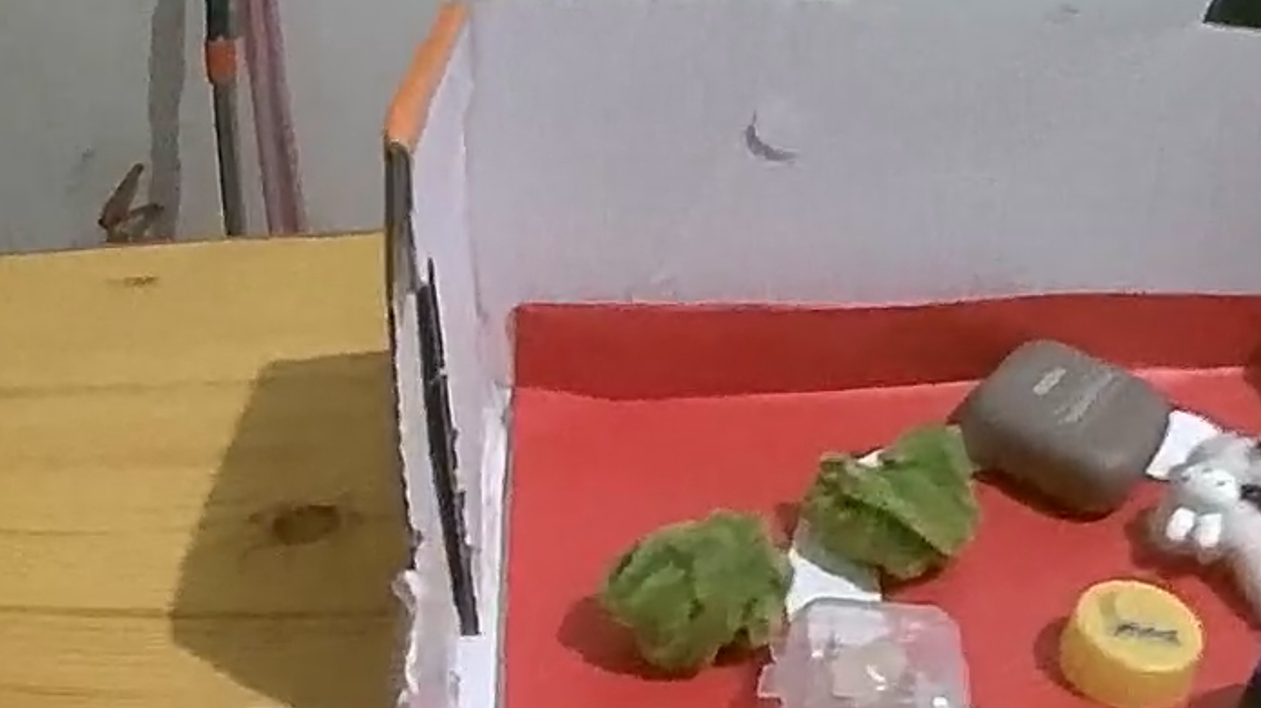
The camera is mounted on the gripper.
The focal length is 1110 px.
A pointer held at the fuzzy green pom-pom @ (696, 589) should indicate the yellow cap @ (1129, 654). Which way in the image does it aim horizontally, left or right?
right
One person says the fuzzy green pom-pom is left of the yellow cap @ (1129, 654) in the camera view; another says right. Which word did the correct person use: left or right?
left
